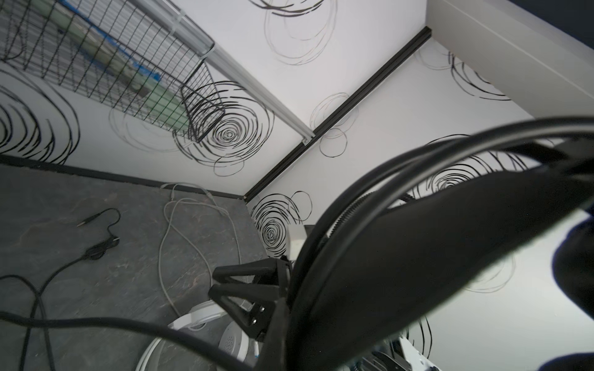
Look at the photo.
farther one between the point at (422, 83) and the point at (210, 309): the point at (422, 83)
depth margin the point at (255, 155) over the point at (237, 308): 57.6 cm
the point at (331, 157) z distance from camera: 85.0 cm
